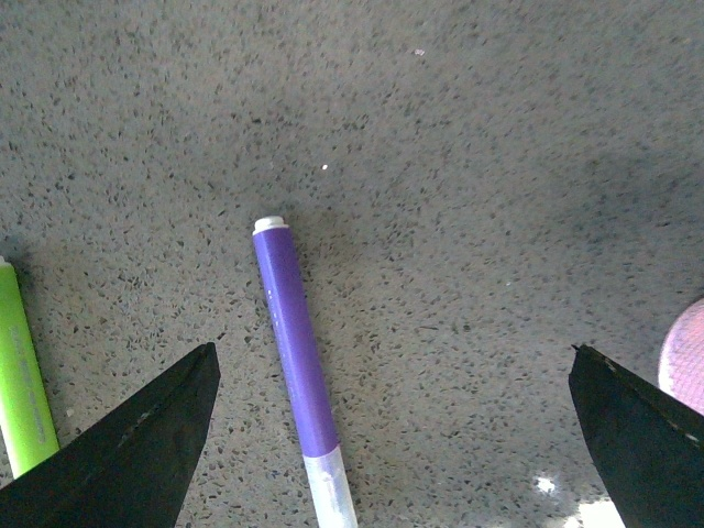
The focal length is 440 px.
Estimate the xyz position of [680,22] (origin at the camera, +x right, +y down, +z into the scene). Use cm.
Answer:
(16.7, -12.6, 22.2)

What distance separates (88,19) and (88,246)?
0.101 m

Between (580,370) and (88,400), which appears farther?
(88,400)

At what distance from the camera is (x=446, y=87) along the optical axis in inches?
8.06

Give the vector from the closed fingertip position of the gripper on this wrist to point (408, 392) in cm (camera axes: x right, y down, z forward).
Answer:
(1.6, 3.1, 8.8)

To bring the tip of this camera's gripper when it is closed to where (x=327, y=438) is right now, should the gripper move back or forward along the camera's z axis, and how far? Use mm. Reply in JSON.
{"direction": "forward", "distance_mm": 71}

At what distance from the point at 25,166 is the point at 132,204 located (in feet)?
0.151

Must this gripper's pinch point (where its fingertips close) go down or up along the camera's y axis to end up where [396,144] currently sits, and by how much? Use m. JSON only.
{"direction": "up", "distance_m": 0.078}

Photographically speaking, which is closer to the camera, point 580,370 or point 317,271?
point 580,370

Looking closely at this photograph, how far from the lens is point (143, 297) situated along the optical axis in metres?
0.182

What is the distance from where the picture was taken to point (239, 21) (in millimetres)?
197

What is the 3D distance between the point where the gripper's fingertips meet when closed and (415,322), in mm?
93

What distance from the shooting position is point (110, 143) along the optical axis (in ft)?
0.610

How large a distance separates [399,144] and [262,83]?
6.7cm

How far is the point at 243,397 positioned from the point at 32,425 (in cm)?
7.7

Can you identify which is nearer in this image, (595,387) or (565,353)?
(595,387)

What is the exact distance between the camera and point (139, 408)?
0.075 m

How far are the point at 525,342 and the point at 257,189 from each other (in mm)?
137

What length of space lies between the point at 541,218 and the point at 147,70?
189 mm

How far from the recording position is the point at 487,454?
7.53 inches

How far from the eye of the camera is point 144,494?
7.1cm

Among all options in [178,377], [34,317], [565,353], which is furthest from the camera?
[565,353]

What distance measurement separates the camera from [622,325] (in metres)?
0.204

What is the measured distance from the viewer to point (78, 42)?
0.189 metres

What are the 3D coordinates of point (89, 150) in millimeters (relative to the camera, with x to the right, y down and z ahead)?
(-111, -51, 185)

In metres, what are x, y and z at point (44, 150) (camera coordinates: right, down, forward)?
(-0.129, -0.050, 0.183)

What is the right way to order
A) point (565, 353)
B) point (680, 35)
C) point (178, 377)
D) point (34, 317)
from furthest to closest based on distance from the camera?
point (680, 35) > point (565, 353) > point (34, 317) > point (178, 377)
